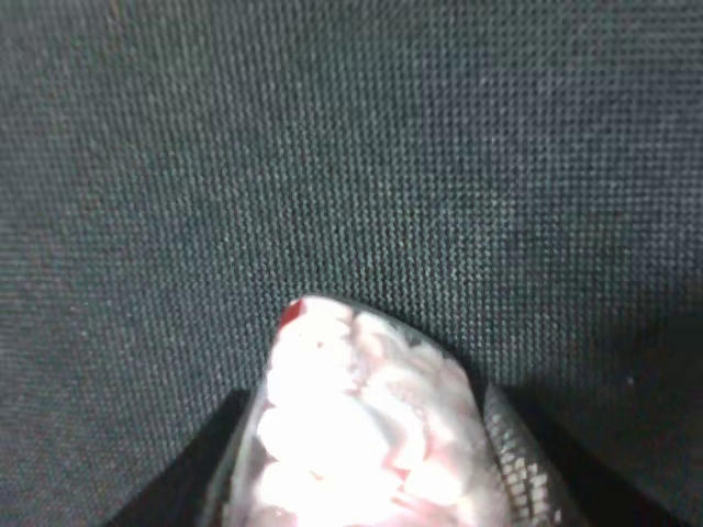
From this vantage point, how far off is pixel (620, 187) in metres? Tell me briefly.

0.137m.

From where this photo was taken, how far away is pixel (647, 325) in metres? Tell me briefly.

About 0.146m.

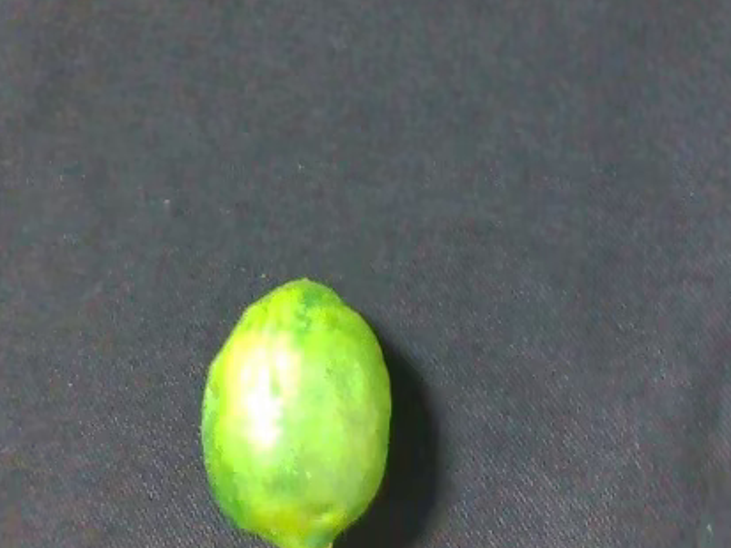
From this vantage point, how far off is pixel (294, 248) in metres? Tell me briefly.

0.403m.

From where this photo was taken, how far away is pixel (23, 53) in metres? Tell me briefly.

About 0.417m.

